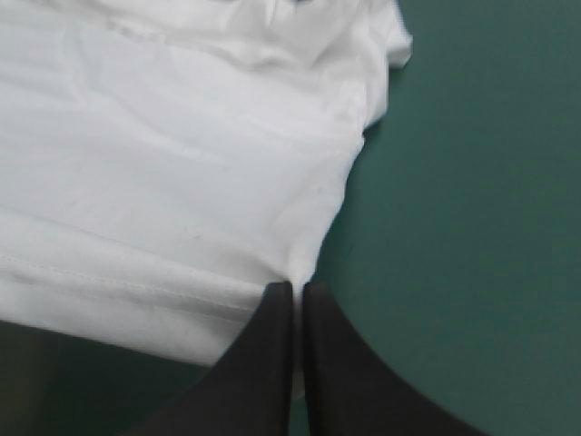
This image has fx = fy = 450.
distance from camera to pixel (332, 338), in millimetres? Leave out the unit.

89

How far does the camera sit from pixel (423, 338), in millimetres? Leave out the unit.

421

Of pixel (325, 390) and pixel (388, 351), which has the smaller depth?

pixel (325, 390)

